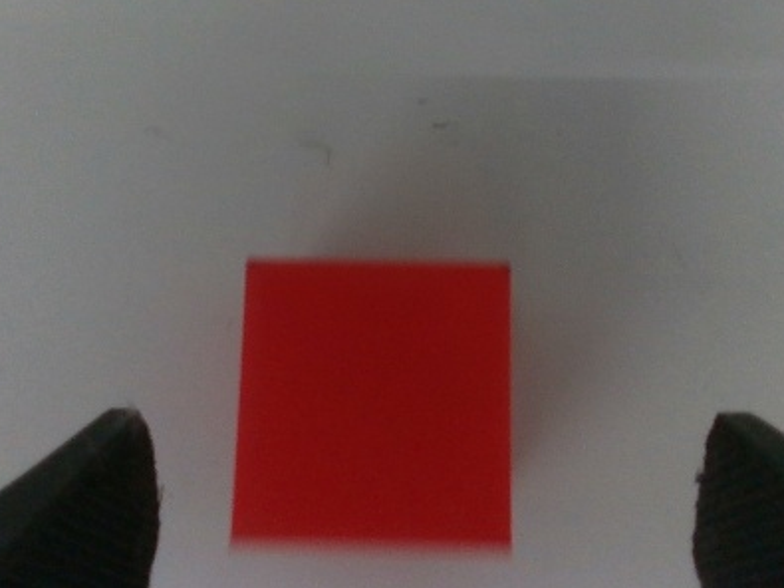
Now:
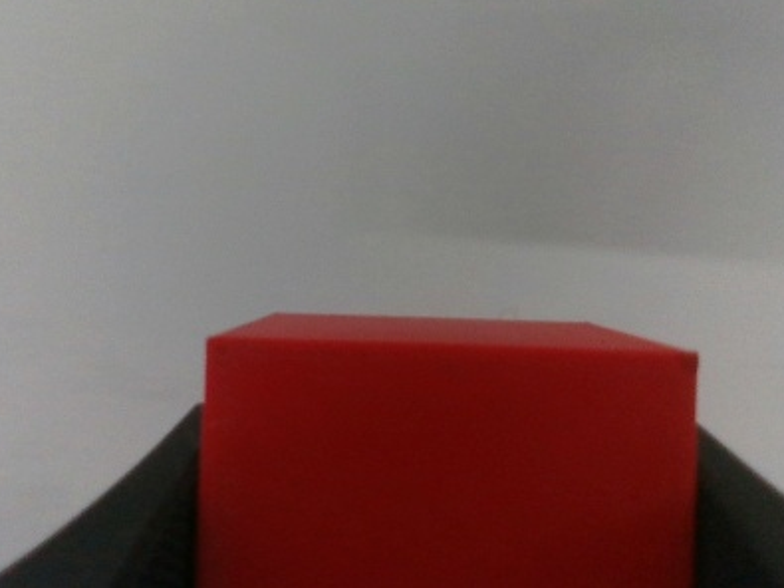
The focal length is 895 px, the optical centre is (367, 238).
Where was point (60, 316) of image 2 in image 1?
out of view
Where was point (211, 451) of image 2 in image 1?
on the gripper
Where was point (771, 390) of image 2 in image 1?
out of view
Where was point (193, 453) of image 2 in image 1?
on the gripper
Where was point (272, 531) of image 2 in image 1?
moved
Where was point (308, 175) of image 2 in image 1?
out of view
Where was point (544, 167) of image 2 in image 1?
out of view
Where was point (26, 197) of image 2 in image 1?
out of view
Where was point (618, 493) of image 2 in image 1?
moved
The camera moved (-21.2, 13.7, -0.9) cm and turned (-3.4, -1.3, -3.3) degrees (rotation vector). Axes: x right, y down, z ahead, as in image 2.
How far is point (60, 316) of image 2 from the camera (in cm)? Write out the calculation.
In image 1: out of view, so can't triangulate
Depth by eye ~ 21.4 cm
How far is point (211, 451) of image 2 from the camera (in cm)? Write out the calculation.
In image 1: it moves with the camera, so can't triangulate
Depth by eye ~ 9.4 cm
